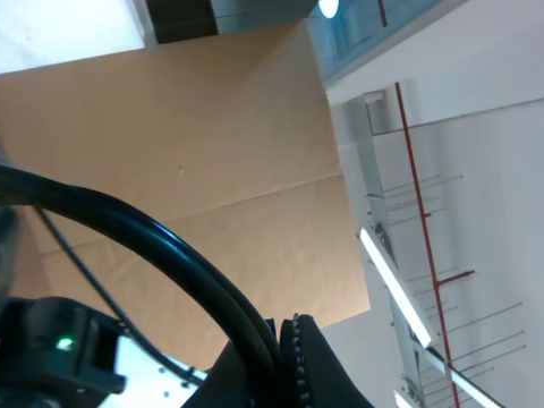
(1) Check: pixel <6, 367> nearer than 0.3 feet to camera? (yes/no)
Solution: no
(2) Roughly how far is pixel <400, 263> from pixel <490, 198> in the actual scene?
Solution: Best guess: 3 feet.
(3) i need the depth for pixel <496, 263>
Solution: Somewhere near 10 feet.
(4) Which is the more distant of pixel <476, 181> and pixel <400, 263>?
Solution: Pixel <400, 263> lies farther out.
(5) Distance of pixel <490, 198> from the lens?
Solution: Its depth is about 9 feet.
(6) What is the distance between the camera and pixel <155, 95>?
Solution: Approximately 3 feet.
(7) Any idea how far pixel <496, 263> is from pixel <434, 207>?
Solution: I get 2 feet.
